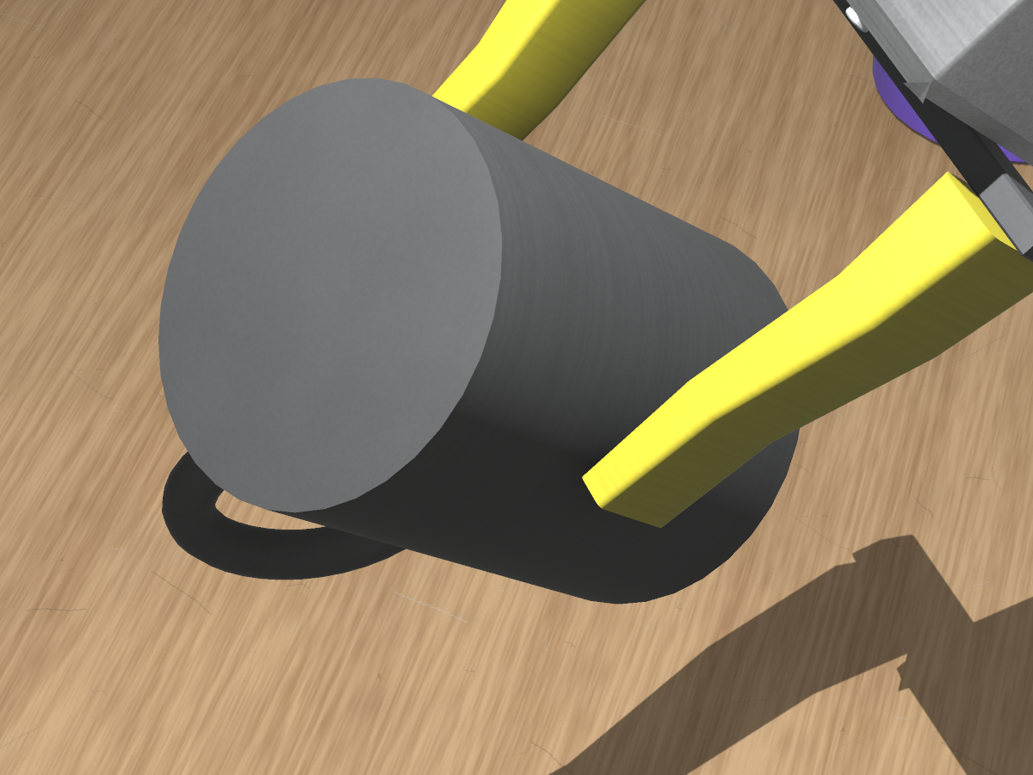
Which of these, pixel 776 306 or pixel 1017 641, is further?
pixel 1017 641

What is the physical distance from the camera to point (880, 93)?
3.432ft

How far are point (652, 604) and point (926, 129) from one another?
25.8 centimetres

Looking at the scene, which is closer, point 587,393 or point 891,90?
point 587,393

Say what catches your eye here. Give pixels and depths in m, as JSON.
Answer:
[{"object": "mug", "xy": [441, 352], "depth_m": 0.440}]

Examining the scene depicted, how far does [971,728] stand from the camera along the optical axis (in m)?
0.825

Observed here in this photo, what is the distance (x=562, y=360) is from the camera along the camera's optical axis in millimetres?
451

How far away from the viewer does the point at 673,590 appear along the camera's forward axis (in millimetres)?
517

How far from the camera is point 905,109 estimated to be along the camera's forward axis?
1030 millimetres

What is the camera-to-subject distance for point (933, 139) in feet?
3.363

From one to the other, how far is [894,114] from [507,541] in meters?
0.595

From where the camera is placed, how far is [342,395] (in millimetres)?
451

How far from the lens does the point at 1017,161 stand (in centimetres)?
101.7

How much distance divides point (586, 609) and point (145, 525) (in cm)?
14.8

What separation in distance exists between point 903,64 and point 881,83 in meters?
0.626

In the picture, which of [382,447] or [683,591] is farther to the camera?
[683,591]

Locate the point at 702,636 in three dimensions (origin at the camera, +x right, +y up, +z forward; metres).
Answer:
(0.058, -0.078, 0.852)

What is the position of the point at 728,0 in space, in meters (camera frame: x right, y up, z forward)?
(0.086, 0.157, 1.098)
